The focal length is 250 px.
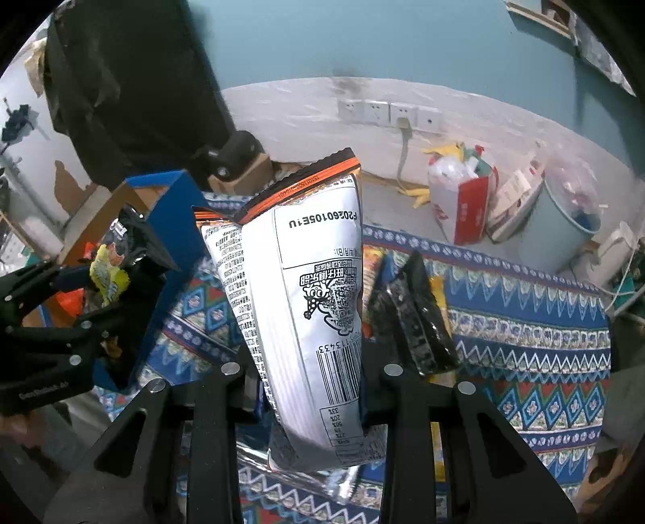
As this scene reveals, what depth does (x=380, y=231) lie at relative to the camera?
295 mm

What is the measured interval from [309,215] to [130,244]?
0.12 metres

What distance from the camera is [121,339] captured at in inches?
4.58

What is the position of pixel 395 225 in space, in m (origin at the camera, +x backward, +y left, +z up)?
(-0.787, -0.276, 0.119)

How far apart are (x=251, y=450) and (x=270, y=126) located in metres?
1.02

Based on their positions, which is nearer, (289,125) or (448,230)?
(448,230)

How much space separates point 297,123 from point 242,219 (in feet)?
2.90

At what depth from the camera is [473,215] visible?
57.4 cm

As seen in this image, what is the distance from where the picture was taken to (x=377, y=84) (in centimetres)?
58.4

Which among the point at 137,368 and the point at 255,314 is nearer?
the point at 255,314

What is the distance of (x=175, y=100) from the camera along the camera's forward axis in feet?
2.14

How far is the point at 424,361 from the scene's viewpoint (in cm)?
17.4

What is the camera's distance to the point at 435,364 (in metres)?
0.17

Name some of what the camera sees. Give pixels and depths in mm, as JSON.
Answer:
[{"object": "white packet", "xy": [310, 306], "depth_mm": 76}]

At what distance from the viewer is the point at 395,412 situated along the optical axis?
0.200 ft

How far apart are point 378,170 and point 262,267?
88.9 cm

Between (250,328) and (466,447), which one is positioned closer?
(466,447)

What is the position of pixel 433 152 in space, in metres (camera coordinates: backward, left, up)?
(-0.592, -0.343, 0.303)
